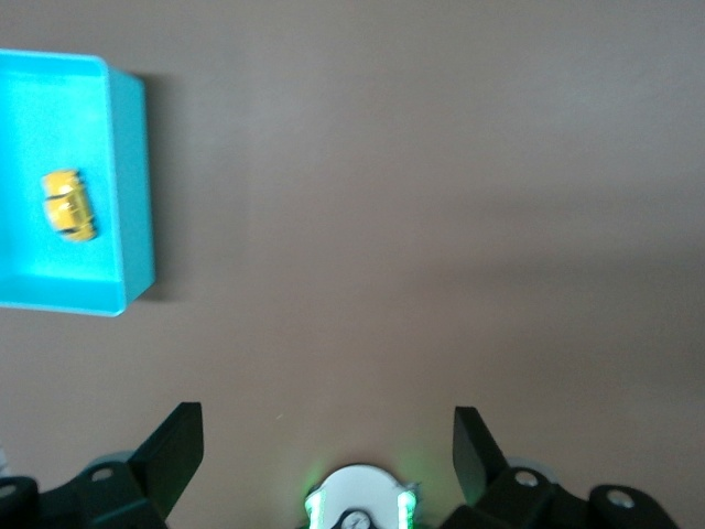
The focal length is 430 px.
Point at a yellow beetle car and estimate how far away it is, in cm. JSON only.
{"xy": [67, 206], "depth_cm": 60.1}
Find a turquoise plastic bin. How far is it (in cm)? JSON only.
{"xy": [72, 110], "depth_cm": 60.0}
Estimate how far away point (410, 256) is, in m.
0.636
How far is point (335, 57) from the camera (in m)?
0.567
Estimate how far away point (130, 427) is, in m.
0.741
